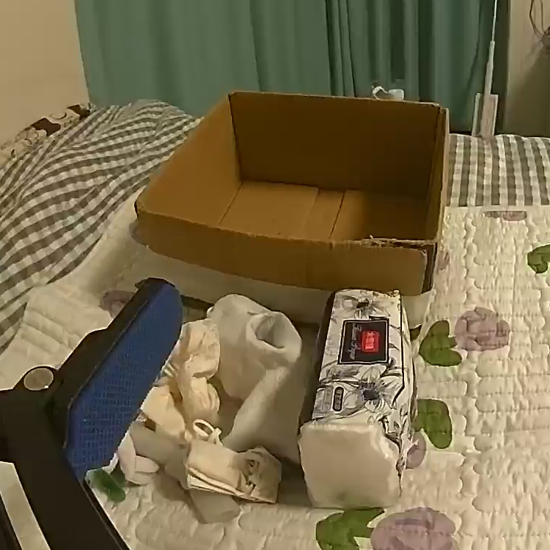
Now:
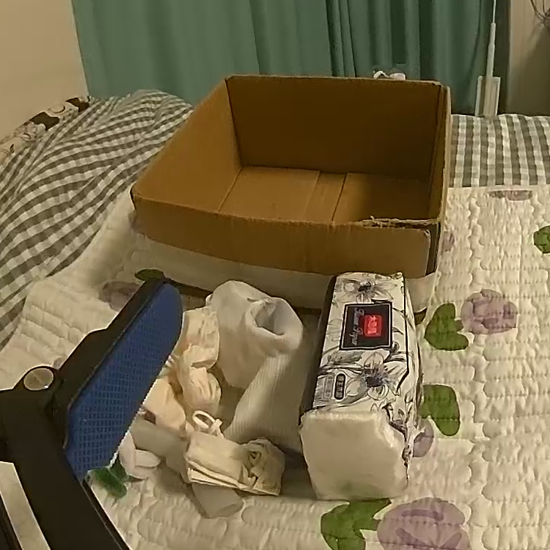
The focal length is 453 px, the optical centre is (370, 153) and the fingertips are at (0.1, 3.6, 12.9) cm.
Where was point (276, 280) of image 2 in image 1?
[276, 294]
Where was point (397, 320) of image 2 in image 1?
[393, 336]
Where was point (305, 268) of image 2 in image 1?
[304, 284]
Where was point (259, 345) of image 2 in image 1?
[258, 358]
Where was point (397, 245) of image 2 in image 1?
[395, 264]
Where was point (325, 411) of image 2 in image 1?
[323, 422]
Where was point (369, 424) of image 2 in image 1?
[365, 435]
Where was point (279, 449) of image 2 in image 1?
[277, 459]
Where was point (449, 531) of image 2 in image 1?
[440, 539]
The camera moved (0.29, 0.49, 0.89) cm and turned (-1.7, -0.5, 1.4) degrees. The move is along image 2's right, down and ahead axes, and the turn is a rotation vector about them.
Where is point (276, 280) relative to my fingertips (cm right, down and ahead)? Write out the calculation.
In image 1: (276, 294)
Lens distortion: small
With the camera's turn undone = (276, 294) rotated by (1.7, 0.5, -1.4) degrees = (284, 281)
Disparity in x = 284 - 276 = 8 px, too small to triangulate
Estimated depth: about 30.0 cm
Right of the camera: about -6.5 cm
Down from the camera: about 8.8 cm
From the fingertips = (right, down, depth) - fingertips = (-6.5, 8.8, 30.0) - (0.1, 3.6, 12.9) = (-6.6, 5.2, 17.1) cm
Between the fingers? no
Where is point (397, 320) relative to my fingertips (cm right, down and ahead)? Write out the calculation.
In image 1: (393, 336)
Lens distortion: small
With the camera's turn undone = (393, 336) rotated by (1.7, 0.5, -1.4) degrees = (401, 320)
Disparity in x = 401 - 397 = 4 px, too small to triangulate
Estimated depth: about 23.0 cm
Right of the camera: about 1.4 cm
Down from the camera: about 8.9 cm
From the fingertips = (right, down, depth) - fingertips = (1.4, 8.9, 23.0) - (0.1, 3.6, 12.9) = (1.3, 5.3, 10.1) cm
Between the fingers? no
